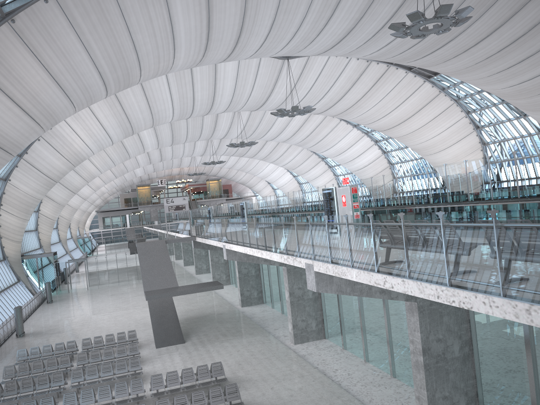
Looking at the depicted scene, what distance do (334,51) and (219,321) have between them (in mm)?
20456

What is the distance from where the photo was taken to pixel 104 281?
154ft

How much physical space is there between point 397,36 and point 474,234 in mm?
20108

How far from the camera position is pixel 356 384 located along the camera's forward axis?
16275mm

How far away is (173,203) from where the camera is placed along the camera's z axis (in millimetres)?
29913

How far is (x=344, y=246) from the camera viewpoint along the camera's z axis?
952cm

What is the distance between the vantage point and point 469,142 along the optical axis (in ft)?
170

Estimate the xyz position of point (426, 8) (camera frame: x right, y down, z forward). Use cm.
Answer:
(959, -1188, 2859)

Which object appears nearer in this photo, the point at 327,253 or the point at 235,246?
the point at 327,253

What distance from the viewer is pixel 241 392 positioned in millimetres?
16395

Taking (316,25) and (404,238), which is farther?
(316,25)

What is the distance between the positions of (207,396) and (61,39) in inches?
662

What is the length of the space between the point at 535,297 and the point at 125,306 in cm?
3403

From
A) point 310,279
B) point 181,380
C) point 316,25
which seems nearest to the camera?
point 310,279

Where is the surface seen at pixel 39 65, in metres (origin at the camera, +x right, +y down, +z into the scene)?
(-10.70, -6.36, 21.74)

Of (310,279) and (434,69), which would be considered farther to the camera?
(434,69)

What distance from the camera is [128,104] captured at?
1571 inches

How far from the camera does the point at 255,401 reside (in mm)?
15512

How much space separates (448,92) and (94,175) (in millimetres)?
43541

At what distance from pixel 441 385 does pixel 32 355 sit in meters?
19.2

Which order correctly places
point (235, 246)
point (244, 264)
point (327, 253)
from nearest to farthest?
point (327, 253), point (235, 246), point (244, 264)

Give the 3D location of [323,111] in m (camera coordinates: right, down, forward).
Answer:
(5.95, -10.10, 51.94)

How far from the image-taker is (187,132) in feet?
202
